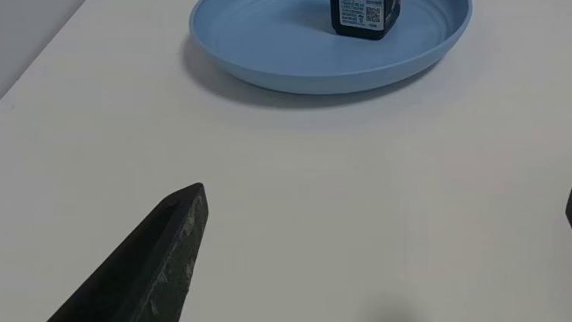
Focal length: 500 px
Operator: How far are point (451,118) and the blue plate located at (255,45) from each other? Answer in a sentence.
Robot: The distance is about 157 mm.
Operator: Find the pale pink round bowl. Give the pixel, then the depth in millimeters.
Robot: The camera can't see the pale pink round bowl from here.
